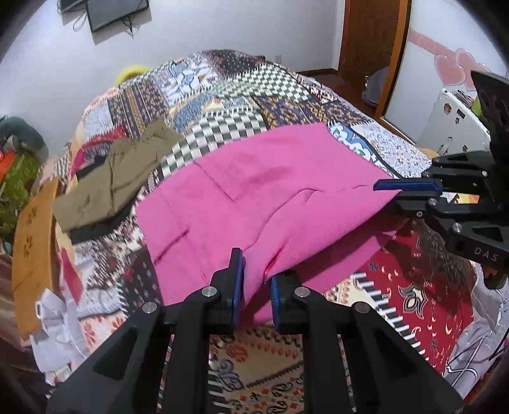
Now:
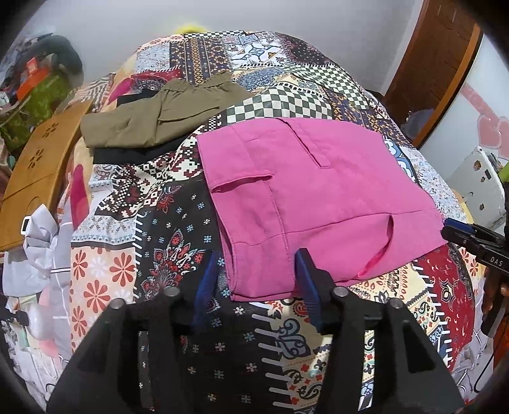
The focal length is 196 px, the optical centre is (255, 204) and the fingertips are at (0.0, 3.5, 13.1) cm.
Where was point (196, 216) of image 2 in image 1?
[149, 283]
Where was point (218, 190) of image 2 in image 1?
[157, 261]
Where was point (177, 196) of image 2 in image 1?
[135, 266]
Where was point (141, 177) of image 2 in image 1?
[114, 246]
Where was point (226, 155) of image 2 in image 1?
[156, 222]
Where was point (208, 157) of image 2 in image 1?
[145, 229]
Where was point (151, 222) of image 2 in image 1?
[125, 290]
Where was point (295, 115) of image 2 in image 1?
[223, 143]
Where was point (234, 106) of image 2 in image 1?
[166, 158]
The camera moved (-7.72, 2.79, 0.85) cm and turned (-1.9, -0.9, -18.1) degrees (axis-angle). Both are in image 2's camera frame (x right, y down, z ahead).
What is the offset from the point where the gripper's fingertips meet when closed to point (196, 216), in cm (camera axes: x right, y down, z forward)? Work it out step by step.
In image 1: (149, 283)
Lens distortion: too large to triangulate
Depth: about 16.9 cm
Right of the camera: about -5.3 cm
Down from the camera: about 1.0 cm
Offset = (right, down, depth) - fingertips = (-5.3, 1.0, 16.9) - (0.0, 3.5, 13.1) = (-5.3, -2.5, 3.8) cm
Is that point where the fingertips would close? no
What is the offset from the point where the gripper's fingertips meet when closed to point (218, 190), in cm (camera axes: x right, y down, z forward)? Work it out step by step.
In image 1: (157, 261)
Lens distortion: too large to triangulate
Depth: about 15.5 cm
Right of the camera = (x - centre x) * depth / focal length = (218 - 255) * 15.5 / 196 = -2.9 cm
Down from the camera = (y - centre y) * depth / focal length = (190 - 204) * 15.5 / 196 = -1.1 cm
Offset = (right, down, depth) - fingertips = (-2.9, -1.1, 15.5) - (0.0, 3.5, 13.1) = (-2.9, -4.6, 2.4) cm
Is that point where the fingertips would close? no
